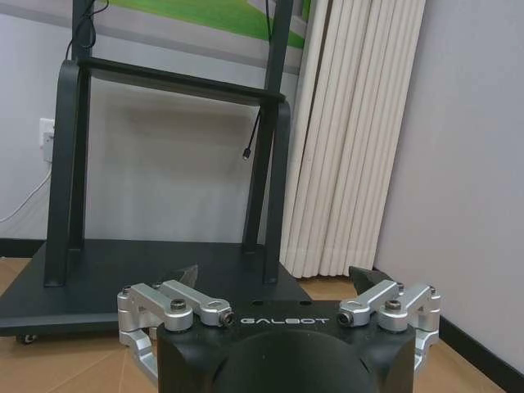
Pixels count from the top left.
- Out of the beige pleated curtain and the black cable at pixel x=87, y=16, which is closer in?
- The black cable
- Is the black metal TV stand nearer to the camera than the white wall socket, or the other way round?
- The black metal TV stand
